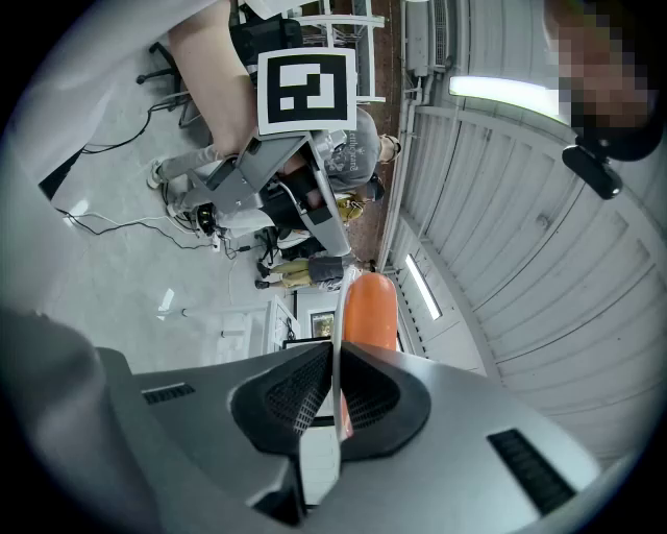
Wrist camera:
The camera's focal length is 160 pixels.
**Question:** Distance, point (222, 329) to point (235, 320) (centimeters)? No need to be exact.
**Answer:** 22

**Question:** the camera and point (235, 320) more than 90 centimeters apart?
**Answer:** yes

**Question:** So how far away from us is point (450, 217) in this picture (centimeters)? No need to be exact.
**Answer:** 187

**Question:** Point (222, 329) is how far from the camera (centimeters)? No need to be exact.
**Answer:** 127

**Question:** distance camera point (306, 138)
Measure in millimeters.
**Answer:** 100

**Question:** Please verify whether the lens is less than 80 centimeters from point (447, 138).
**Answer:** no

